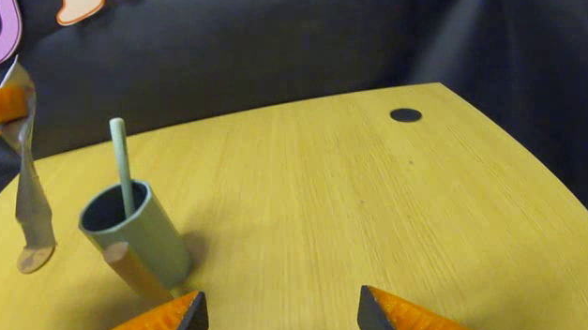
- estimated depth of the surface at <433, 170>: 34.6 cm
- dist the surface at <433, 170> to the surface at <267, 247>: 22.6 cm
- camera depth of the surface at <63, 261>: 30.4 cm
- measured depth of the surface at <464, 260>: 23.0 cm
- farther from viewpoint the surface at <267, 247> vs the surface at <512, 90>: The surface at <512, 90>
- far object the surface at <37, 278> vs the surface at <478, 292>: The surface at <37, 278>
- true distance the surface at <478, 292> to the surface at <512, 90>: 63.5 cm
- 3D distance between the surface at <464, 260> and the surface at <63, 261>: 48.4 cm
